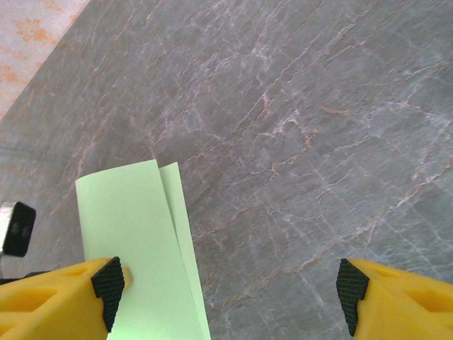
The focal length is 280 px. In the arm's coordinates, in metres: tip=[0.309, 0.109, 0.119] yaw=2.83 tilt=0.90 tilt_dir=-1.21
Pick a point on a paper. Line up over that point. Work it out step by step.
Paper: pixel (138, 234)
Going straight down, the gripper lands at: (331, 249)
Error right in the picture: about -0.150 m
Error up in the picture: about 0.008 m
Picture right, in the arm's axes = (cos(yaw), sin(yaw)) = (cos(2.83), sin(2.83)) = (-0.952, 0.307)
Picture up, in the arm's axes = (-sin(yaw), cos(yaw)) = (-0.307, -0.952)
Move = error right * picture right + error up * picture up = -0.150 * (-0.952, 0.307) + 0.008 * (-0.307, -0.952) = (0.140, -0.054) m
Target = tip + move = (0.309, 0.109) + (0.140, -0.054) = (0.449, 0.055) m
Length of the move = sqrt(0.140^2 + (-0.054)^2) = 0.150 m
Lined up before the move (within 0.02 m)? 0.150 >= 0.02, so no
